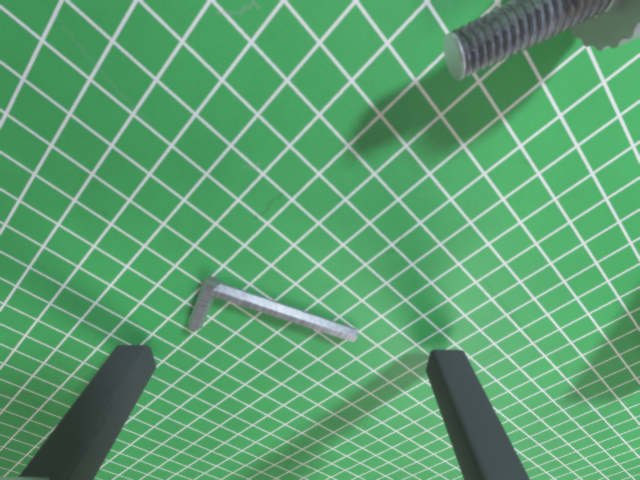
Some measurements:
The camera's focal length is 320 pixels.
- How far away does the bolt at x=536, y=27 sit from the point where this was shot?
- 0.062 m.
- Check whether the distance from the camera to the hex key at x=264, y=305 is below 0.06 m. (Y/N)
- N.
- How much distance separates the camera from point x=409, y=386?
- 0.145 m.
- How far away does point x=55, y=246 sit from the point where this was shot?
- 0.103 m.
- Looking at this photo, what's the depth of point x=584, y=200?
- 0.099 m.
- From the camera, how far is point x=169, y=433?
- 0.161 m.
